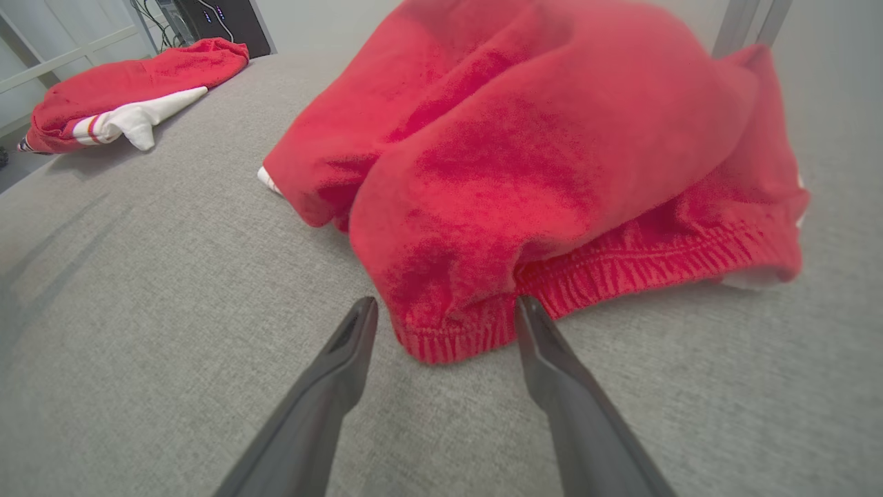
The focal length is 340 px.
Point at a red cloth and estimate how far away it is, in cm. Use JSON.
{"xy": [534, 150], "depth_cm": 9.6}
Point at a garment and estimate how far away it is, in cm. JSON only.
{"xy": [118, 99], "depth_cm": 29.4}
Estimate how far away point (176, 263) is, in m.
0.173
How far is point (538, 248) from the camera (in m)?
0.100
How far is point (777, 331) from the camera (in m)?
0.101
